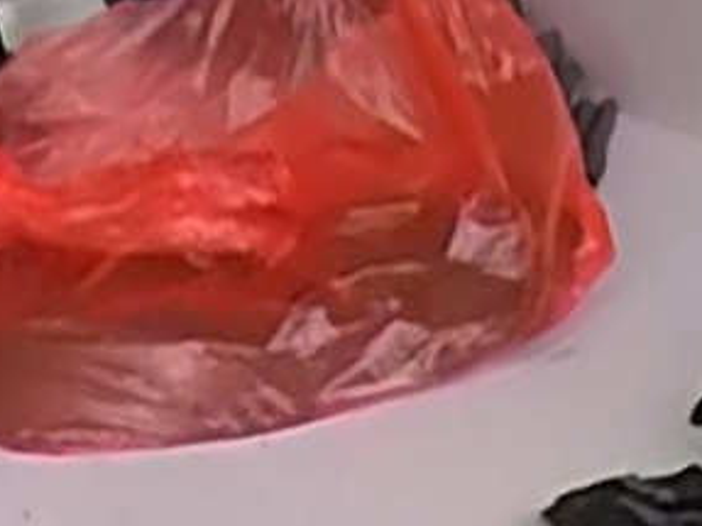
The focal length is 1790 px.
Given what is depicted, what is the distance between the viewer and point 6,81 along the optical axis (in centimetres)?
110.7

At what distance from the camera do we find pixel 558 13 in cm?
133.4

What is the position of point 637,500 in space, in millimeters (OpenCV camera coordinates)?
(121, 100, 776)

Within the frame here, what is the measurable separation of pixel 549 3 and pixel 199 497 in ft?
2.030

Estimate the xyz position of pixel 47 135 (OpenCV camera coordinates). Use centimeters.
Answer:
(-19.4, -8.1, 113.5)

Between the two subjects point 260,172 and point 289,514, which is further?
point 260,172

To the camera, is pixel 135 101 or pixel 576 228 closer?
pixel 576 228

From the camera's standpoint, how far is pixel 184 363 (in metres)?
0.905

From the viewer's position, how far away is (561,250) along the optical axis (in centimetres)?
94.4

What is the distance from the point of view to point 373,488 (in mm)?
827

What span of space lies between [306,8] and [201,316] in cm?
28.2

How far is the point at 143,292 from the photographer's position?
96.1 centimetres

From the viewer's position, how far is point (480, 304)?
0.914 meters

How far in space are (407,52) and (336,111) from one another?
0.051 m

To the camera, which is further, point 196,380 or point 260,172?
point 260,172

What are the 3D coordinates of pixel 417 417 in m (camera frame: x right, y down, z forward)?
(0.033, 0.077, 0.905)

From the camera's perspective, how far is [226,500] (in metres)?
0.823

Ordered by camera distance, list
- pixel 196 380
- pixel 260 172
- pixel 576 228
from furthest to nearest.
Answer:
pixel 260 172 → pixel 576 228 → pixel 196 380

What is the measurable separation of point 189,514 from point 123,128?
389 millimetres

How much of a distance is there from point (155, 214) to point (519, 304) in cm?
19.9

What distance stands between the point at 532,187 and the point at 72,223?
0.816 feet

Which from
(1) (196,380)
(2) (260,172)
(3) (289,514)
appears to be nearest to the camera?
(3) (289,514)

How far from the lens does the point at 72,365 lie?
91.9 centimetres
